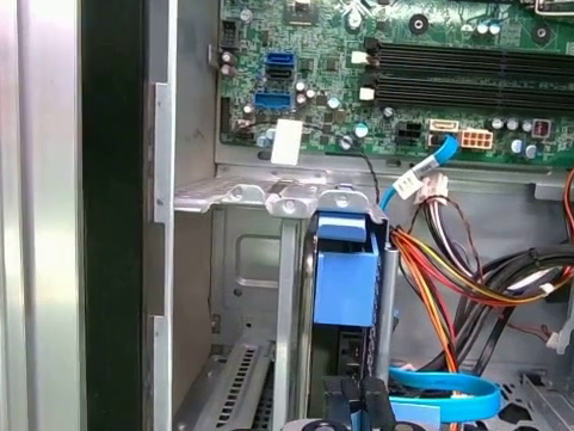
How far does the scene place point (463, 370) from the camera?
0.317m

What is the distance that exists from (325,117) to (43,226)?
0.695 ft

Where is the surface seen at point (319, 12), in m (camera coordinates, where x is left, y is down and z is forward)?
(-0.020, -0.124, 0.287)

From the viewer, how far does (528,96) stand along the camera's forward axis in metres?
0.276

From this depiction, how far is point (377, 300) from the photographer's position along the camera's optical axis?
177 millimetres

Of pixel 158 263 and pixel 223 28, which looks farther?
pixel 223 28

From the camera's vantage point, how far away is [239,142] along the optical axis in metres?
0.300

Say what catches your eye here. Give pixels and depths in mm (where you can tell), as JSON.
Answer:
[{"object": "light-blue flat data cable", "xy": [474, 404]}, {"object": "disk", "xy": [346, 282], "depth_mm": 165}]

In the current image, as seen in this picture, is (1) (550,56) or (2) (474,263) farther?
(2) (474,263)

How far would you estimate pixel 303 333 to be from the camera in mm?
176

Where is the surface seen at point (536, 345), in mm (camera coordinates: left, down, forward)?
(-176, 92, 319)

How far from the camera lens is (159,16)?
0.147m

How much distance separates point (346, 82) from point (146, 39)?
168 mm

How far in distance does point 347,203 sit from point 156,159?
0.064 metres

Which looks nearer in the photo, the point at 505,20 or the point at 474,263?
the point at 505,20

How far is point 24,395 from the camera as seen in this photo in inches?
14.34

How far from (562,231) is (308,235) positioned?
0.718ft

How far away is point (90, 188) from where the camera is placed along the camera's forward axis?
5.98 inches
